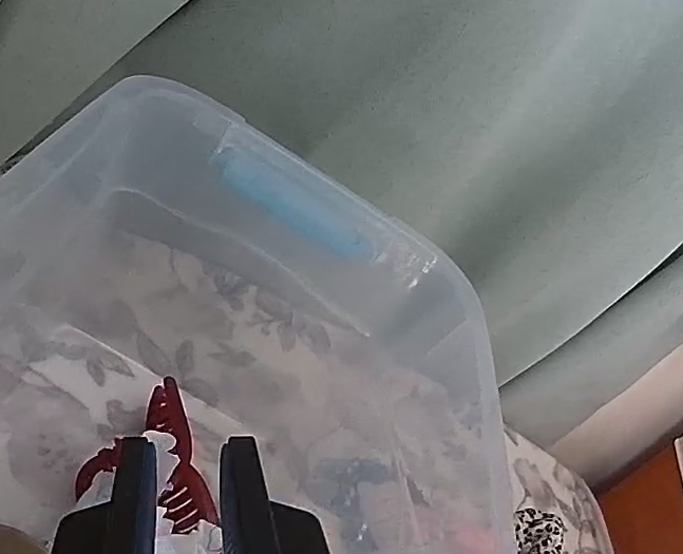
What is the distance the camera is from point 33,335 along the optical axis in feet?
1.137

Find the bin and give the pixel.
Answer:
(100,156)

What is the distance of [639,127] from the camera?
16.08 inches

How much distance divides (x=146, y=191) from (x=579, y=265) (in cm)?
31.6

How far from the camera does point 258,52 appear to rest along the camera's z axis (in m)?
0.362

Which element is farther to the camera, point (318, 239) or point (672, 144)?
point (672, 144)

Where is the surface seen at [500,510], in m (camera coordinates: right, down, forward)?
(0.061, 0.083, 0.222)

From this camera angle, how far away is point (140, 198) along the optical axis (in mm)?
328

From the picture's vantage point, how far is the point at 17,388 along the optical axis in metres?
0.316

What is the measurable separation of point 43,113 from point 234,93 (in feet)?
0.376

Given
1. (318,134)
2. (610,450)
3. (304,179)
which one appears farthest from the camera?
(610,450)

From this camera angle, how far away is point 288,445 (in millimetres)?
420

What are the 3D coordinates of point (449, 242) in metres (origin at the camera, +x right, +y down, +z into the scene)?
(0.082, -0.026, 0.489)

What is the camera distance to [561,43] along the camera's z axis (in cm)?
36.5

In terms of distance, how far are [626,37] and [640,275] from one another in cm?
18.7

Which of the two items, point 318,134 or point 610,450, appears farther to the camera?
point 610,450

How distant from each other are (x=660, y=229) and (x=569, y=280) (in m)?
0.082

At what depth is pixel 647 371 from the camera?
1.952ft
